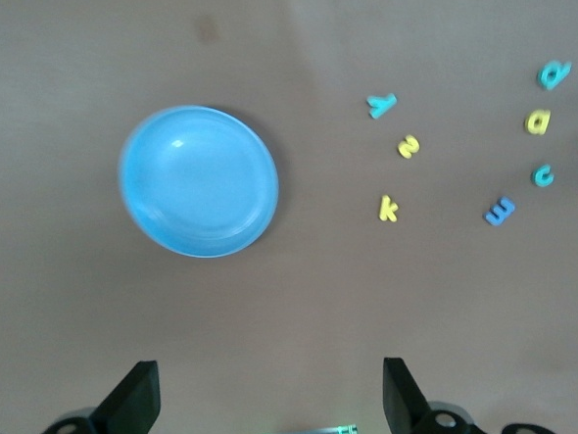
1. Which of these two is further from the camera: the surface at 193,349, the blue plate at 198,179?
The surface at 193,349 is further.
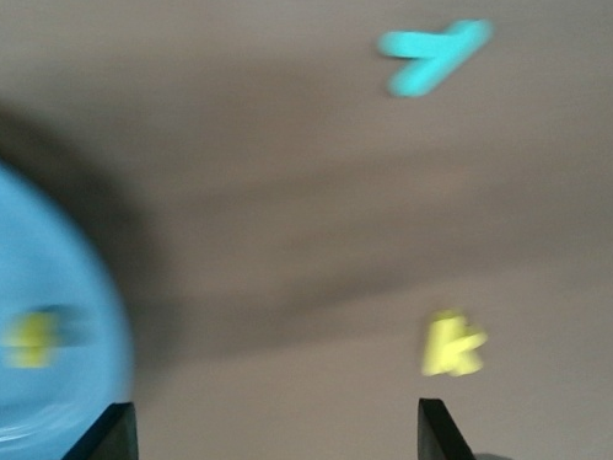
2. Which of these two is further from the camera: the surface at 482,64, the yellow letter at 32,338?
The yellow letter at 32,338 is further.
